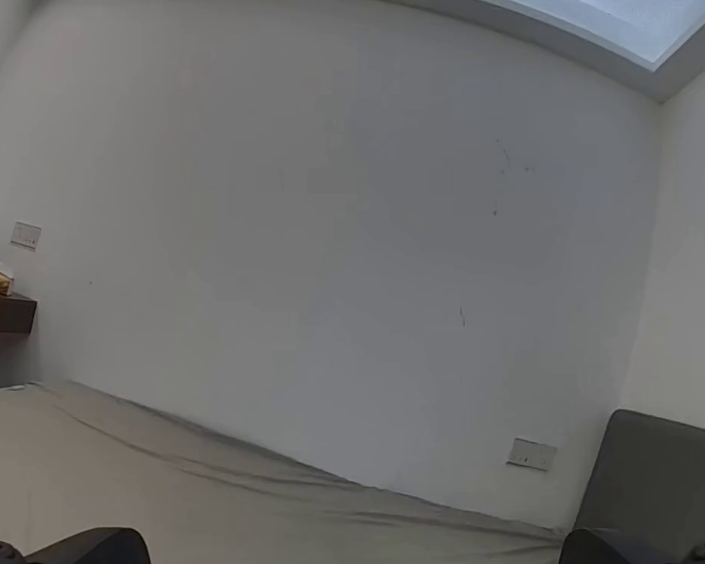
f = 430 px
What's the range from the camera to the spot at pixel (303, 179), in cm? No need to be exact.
151 centimetres
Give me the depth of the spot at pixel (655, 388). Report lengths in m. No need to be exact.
1.18 metres
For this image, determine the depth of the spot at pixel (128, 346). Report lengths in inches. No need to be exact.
57 inches
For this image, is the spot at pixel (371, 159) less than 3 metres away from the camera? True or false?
True
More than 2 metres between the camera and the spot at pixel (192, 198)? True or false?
False
